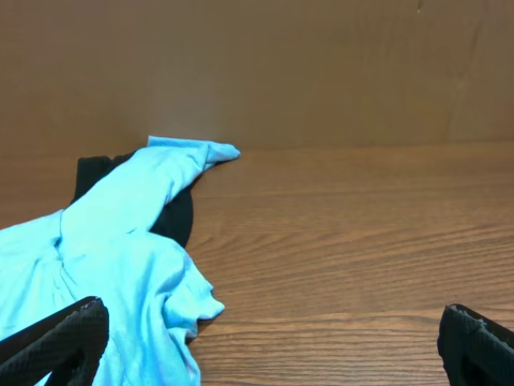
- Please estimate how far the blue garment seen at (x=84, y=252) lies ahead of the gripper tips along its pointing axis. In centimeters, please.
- 19.8 centimeters more.
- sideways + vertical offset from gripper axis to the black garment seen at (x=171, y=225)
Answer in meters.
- The gripper should go 0.120 meters left and 0.136 meters down.
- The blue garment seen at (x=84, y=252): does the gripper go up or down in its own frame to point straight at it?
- In the tool frame, the vertical direction toward the blue garment seen at (x=84, y=252) is down.
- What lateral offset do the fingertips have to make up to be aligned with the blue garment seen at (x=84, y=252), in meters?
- Close to 0.182 meters left.
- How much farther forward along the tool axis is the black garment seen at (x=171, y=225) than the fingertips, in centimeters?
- 27.2 centimeters in the pointing direction.
